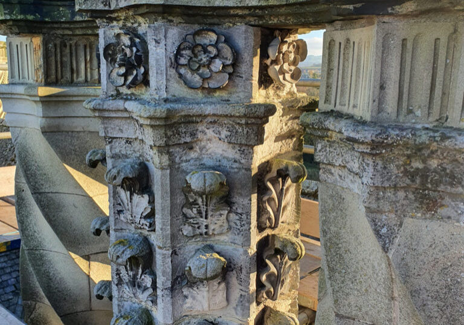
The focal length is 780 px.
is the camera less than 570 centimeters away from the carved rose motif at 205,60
Yes.
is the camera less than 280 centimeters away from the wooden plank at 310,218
No.
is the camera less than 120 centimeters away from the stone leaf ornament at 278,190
No.
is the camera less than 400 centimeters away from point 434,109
Yes.
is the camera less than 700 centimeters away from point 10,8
Yes.
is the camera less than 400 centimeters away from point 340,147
Yes.
